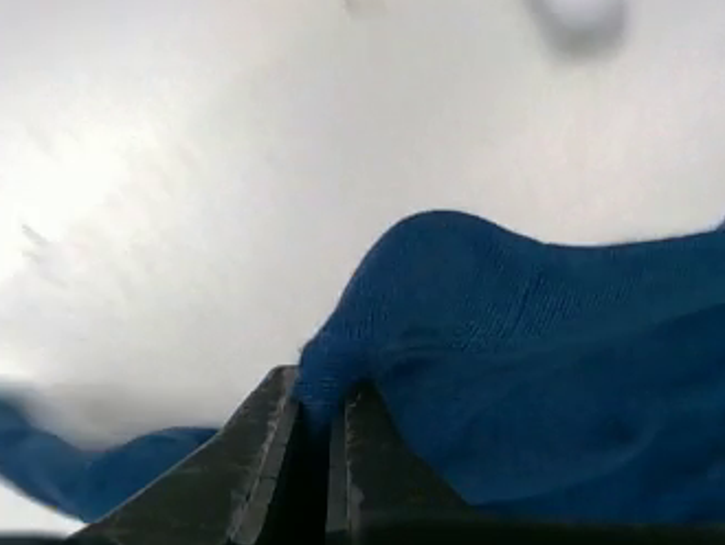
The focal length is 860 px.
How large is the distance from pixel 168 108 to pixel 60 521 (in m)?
0.199

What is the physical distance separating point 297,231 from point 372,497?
1.052 ft

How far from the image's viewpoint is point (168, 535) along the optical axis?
0.077m

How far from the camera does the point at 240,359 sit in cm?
40.1

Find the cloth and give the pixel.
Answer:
[620,332]

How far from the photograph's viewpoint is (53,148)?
15.75 inches

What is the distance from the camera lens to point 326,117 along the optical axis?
1.335ft

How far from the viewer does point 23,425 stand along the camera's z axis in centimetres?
39.6

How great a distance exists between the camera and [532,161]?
0.411 meters

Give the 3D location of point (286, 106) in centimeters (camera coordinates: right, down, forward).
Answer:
(-3.6, -7.8, 40.6)

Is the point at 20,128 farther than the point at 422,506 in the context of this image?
Yes

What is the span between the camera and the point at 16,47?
401 mm

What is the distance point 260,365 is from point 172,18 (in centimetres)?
16.9

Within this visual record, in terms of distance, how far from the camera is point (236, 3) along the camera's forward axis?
0.407 meters

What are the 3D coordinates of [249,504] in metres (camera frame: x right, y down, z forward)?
(-0.012, 0.024, 0.087)

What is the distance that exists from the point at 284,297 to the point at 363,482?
0.312 meters

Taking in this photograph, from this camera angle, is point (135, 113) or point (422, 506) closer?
point (422, 506)
